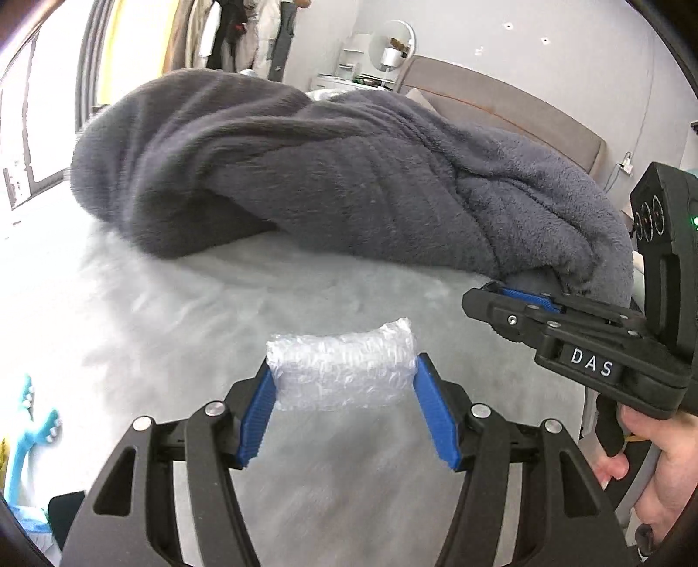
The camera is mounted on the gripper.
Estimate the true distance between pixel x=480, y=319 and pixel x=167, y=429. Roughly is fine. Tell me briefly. Roughly 165 mm.
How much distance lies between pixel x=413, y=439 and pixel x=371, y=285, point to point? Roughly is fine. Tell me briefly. Looks like 165 mm.
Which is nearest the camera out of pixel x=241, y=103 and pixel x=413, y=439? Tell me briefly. Pixel x=413, y=439.
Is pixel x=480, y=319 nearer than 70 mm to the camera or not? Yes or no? no
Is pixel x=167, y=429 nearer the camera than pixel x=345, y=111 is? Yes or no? yes
